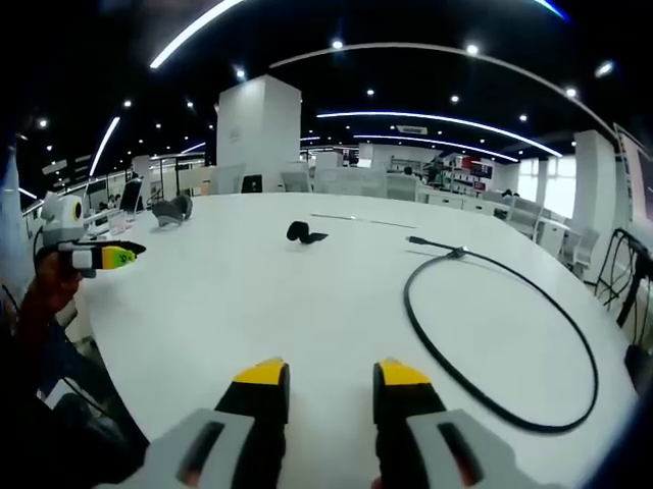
Prompt: What's the range from the camera to the spot at 342,205? Round it. Spell it out.
Response: Thirty-two inches.

Prompt: The spot at 345,146 and the spot at 345,247: which one is nearer to the camera?
Response: The spot at 345,247.

Prompt: Which is nearer to us in this shot, the spot at 433,260 or the spot at 186,391?
Response: The spot at 186,391.

Prompt: Depth check: which is nearer the camera, the spot at 255,347 or the spot at 230,99?
Response: The spot at 255,347.

Prompt: The spot at 345,247 to the spot at 230,99, how far? Round it. Spell it out.
Response: One hundred forty-two inches.

Prompt: Distance, the spot at 342,205 to the spot at 186,391? Round it. Spell it out.
Response: Thirty-one inches.

